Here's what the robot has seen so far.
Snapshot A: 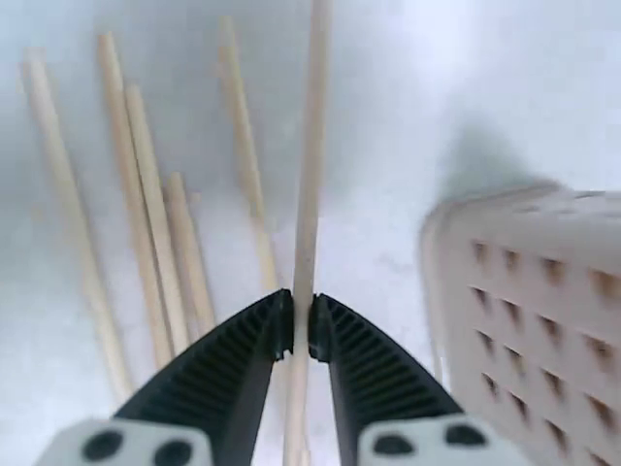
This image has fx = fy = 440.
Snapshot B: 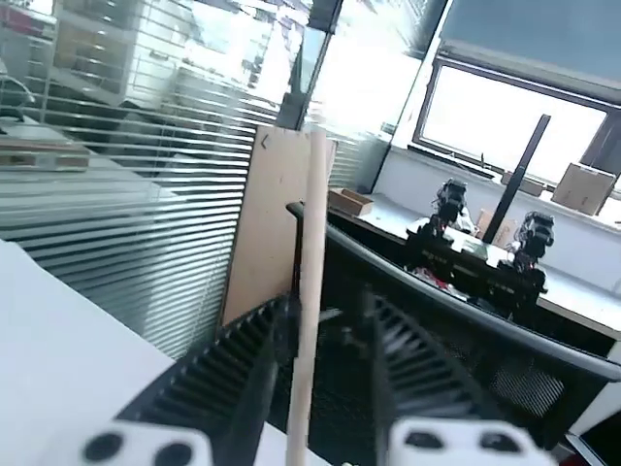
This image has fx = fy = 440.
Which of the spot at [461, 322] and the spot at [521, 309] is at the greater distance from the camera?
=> The spot at [521, 309]
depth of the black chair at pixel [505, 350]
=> Roughly 20.4 in
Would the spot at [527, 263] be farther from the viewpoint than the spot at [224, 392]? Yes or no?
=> Yes
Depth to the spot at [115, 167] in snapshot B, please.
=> Roughly 34.4 in
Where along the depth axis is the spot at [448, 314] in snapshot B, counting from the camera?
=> Roughly 21.1 in
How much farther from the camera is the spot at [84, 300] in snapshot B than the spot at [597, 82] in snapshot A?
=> 16.2 in
